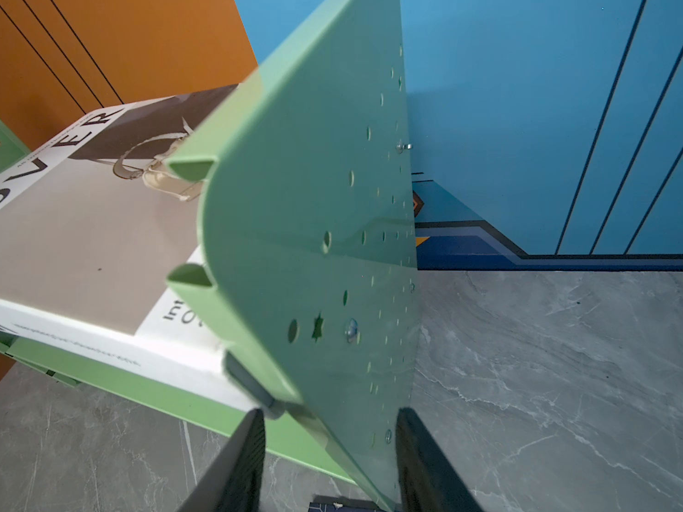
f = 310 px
Please compute the straight-line distance between the spot at pixel (x=571, y=387) and the spot at pixel (x=138, y=4).
1. 0.229 metres
2. 0.574 metres
3. 0.363 metres
4. 0.908 metres

2.

Between the spot at pixel (x=187, y=214) and the spot at pixel (x=138, y=4), which is at greater depth?
1. the spot at pixel (x=138, y=4)
2. the spot at pixel (x=187, y=214)

1.

does the spot at pixel (x=86, y=219) sit closer to the lens than the spot at pixel (x=571, y=387) does
1. No
2. Yes

2.

